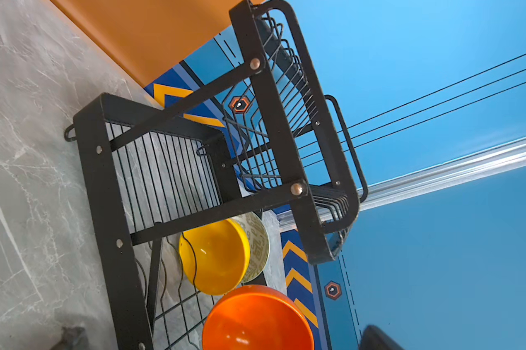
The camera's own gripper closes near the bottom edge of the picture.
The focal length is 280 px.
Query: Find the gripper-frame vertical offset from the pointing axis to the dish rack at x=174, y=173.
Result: down 0.110 m
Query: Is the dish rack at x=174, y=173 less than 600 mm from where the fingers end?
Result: yes
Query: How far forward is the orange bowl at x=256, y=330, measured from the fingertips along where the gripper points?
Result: 0.137 m
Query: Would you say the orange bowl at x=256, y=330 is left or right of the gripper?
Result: right
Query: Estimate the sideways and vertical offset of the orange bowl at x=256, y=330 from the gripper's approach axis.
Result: right 0.031 m, down 0.177 m
